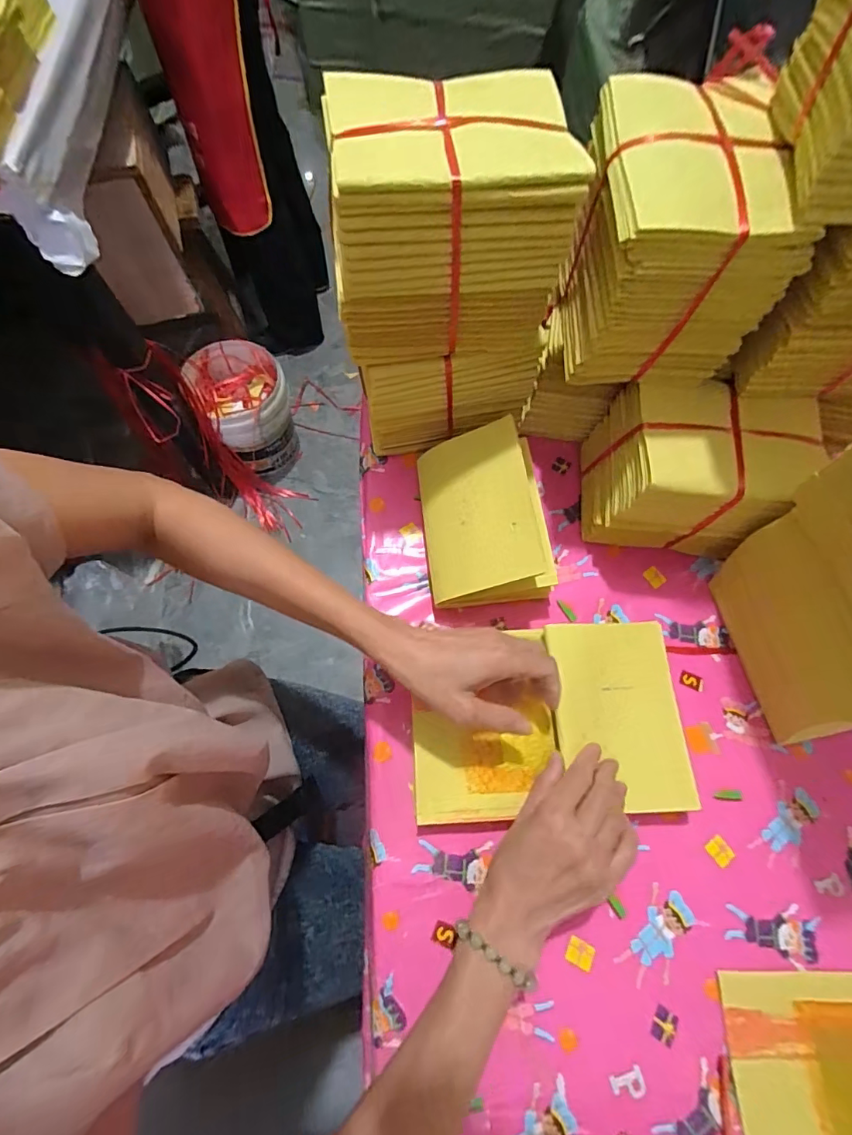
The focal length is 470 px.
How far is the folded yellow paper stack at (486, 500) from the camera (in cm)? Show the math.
Edges: (468, 431), (496, 602)
Real span ≈ 16.7 cm
Span in the image = √((496 - 468)² + (602 - 431)²) = 173 px
Depth = focal length × real span / span in the image = 470 × 16.7 / 173 = 45.4 cm
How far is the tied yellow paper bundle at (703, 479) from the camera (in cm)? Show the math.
Edges: (580, 459), (828, 459)
Real span ≈ 24.4 cm
Span in the image = 828 - 580 = 248 px
Depth = focal length × real span / span in the image = 470 × 24.4 / 248 = 46.2 cm
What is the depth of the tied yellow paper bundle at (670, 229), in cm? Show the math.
Edges: (686, 81), (686, 379)
Real span ≈ 23.6 cm
Span in the image = 379 - 81 = 298 px
Depth = focal length × real span / span in the image = 470 × 23.6 / 298 = 37.2 cm
